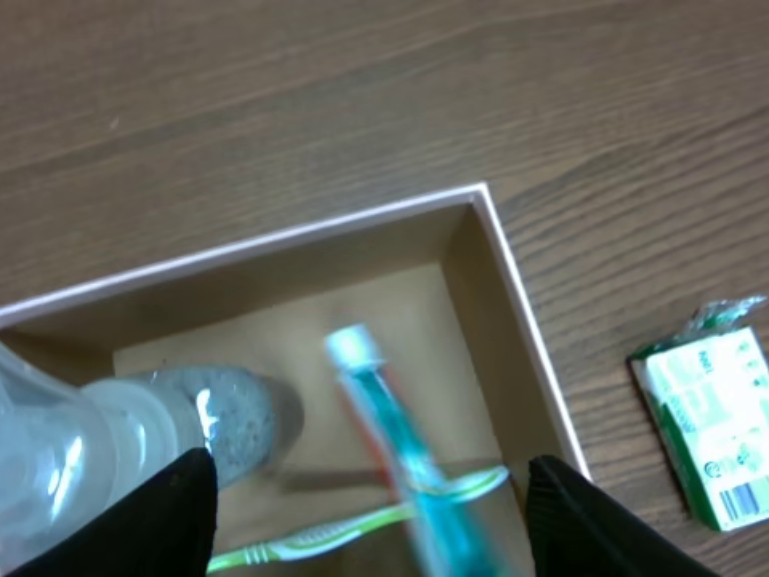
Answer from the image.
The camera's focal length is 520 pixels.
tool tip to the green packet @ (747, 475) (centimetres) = 23.4
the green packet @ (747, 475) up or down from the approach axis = down
